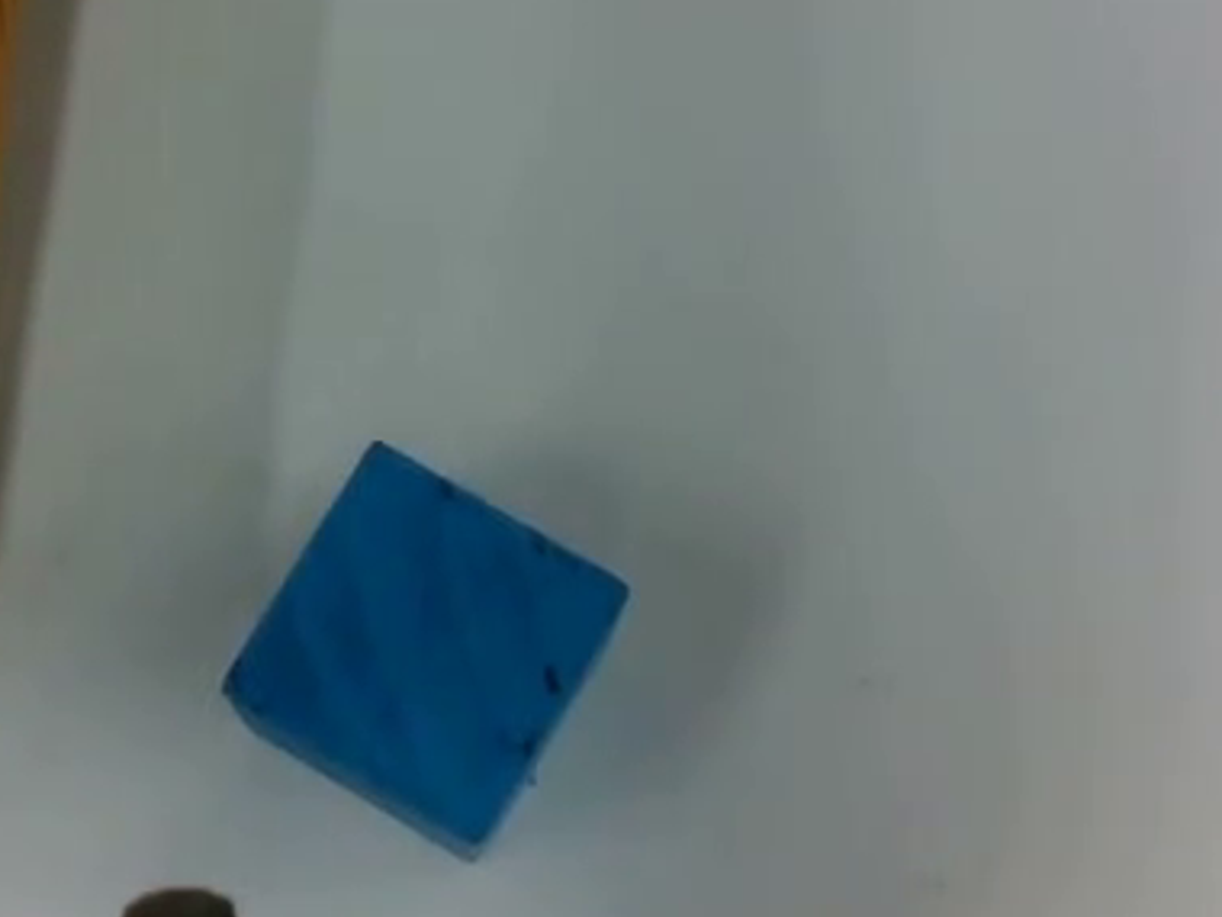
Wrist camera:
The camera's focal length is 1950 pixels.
true width of the blue cube @ (432, 645)	2in.
the blue cube @ (432, 645) depth value	13in.
